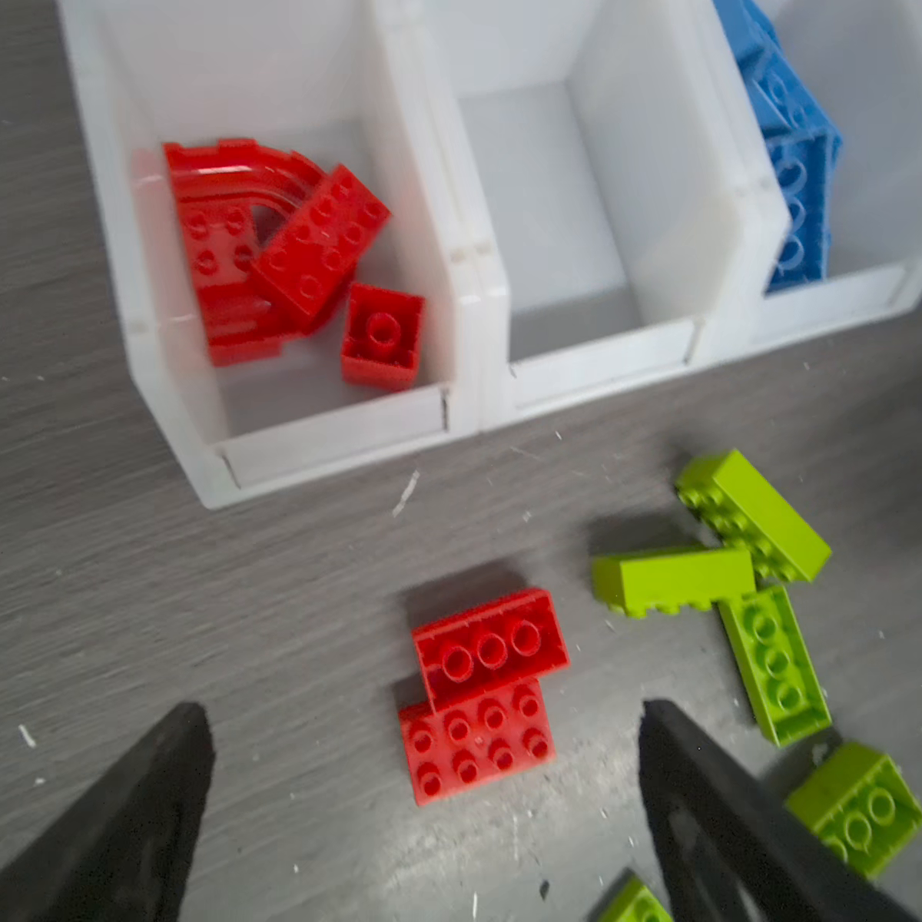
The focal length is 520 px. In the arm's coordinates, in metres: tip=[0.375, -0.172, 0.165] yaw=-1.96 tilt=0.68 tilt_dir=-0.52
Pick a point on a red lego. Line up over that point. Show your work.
Red lego: pixel (382, 334)
Going straight down, the gripper lands at: (378, 625)
Gap right in the picture ≈ -0.001 m
Gap up in the picture ≈ 0.118 m
Picture right, in the arm's axes = (cos(yaw), sin(yaw)) = (cos(-1.96), sin(-1.96)) = (-0.379, -0.925)
Picture up, in the arm's axes = (-sin(yaw), cos(yaw)) = (0.925, -0.379)
Move = gap right * picture right + gap up * picture up = -0.001 * (-0.379, -0.925) + 0.118 * (0.925, -0.379) = (0.110, -0.044) m
New position = tip + move = (0.375, -0.172) + (0.110, -0.044) = (0.485, -0.216) m
Length of the move = sqrt(0.110^2 + (-0.044)^2) = 0.118 m
Lined up to begin with (within 0.02 m)? 0.118 >= 0.02, so no
